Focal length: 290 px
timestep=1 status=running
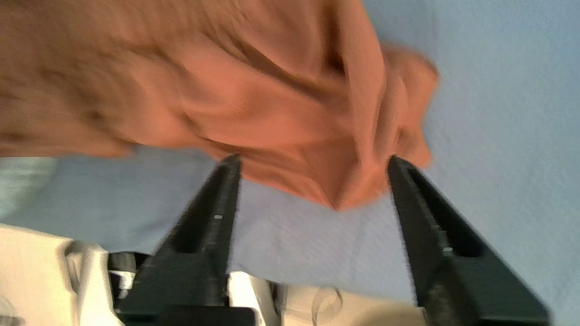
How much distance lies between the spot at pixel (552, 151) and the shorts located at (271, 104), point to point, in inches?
About 9.5 inches.
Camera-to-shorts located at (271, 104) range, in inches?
9.1 inches or so.
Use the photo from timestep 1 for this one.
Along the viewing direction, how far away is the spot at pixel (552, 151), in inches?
Estimated at 9.6 inches.
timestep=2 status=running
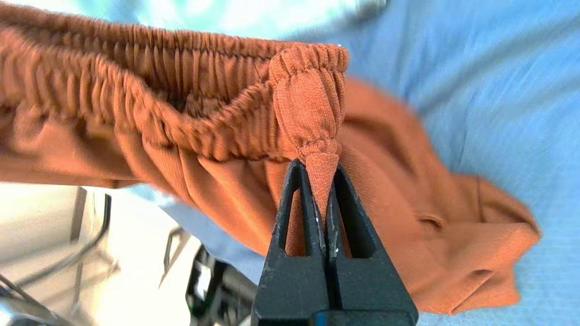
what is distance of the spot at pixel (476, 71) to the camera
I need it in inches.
Around 9.6 inches.
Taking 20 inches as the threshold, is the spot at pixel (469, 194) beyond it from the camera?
No.
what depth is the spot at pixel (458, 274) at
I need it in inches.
The camera is 8.4 inches from the spot at pixel (458, 274).
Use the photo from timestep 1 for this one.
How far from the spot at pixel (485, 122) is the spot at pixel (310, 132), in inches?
roughly 5.7 inches
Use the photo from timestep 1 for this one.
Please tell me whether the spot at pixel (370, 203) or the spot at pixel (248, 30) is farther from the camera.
The spot at pixel (370, 203) is more distant.
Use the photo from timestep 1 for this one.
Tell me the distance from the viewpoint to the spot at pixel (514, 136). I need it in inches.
About 9.6 inches from the camera.
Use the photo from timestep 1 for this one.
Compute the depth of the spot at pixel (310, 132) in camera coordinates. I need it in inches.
Roughly 9.5 inches from the viewpoint.
